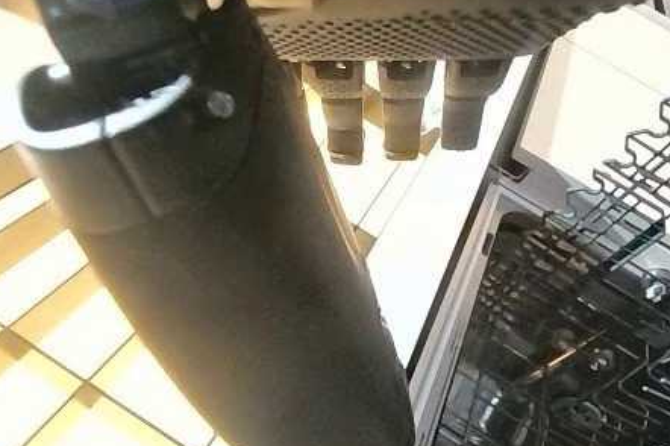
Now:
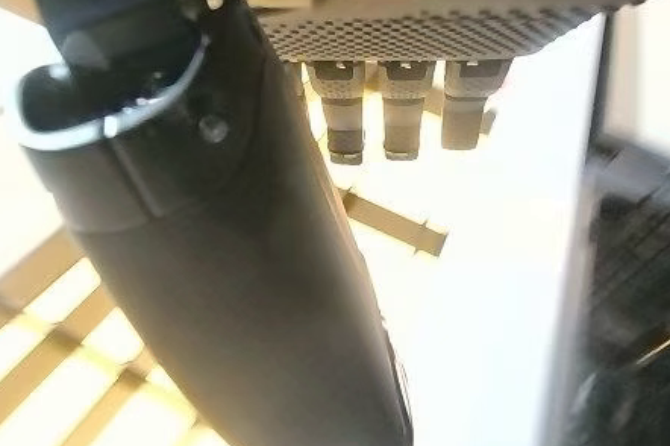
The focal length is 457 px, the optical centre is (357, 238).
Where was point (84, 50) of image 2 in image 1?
on the gripper
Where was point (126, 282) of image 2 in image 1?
on the gripper
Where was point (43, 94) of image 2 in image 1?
on the gripper
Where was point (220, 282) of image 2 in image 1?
on the gripper
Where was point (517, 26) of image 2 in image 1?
on the gripper
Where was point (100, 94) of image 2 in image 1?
on the gripper
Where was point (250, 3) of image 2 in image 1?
on the gripper
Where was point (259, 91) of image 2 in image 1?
on the gripper
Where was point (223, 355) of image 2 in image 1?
on the gripper
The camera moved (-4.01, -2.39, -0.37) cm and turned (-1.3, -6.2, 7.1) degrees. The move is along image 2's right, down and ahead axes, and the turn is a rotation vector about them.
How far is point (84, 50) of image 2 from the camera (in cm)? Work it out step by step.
Same point in image 1: it moves with the camera, so can't triangulate
Depth by eye ≈ 5.1 cm
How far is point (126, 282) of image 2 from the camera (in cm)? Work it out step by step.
Same point in image 1: it moves with the camera, so can't triangulate
Depth by eye ≈ 6.2 cm
